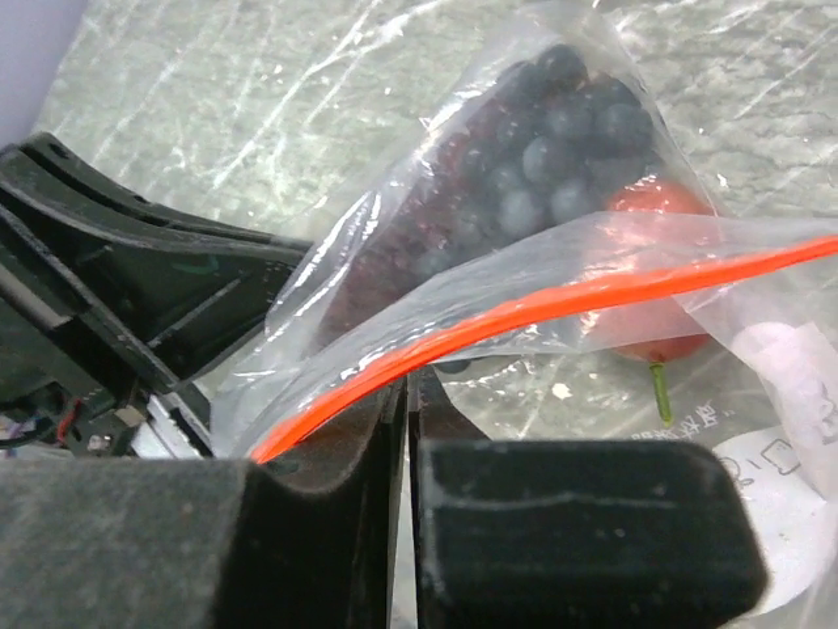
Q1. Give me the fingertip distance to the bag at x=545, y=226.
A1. 2.8 in.

